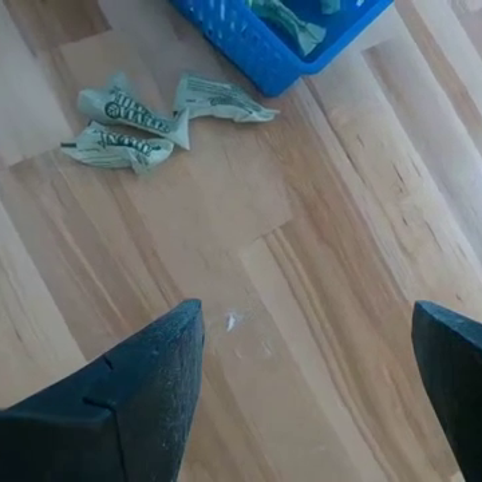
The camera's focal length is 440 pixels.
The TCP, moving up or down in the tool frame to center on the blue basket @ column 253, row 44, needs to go 73 millimeters up.
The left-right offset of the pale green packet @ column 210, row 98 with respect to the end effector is 45 millimeters to the left.
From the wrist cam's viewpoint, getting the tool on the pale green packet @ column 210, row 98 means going up.
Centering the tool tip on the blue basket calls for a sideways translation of 21 millimeters to the left.
